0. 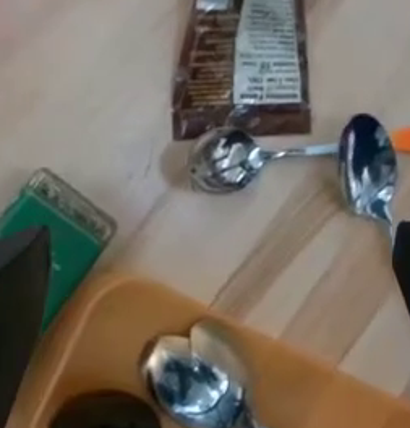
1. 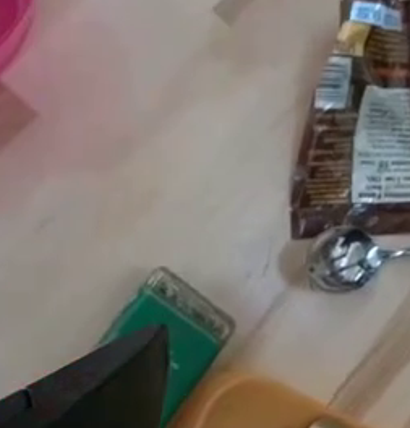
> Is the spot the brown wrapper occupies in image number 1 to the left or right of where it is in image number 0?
Right.
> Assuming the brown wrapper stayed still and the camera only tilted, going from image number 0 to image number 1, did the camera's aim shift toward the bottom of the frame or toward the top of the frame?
Toward the top of the frame.
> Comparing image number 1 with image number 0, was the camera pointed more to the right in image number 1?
No.
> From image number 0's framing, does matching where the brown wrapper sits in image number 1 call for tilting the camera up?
Yes.
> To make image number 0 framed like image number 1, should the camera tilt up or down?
Up.
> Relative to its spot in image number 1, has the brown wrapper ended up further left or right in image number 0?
Left.
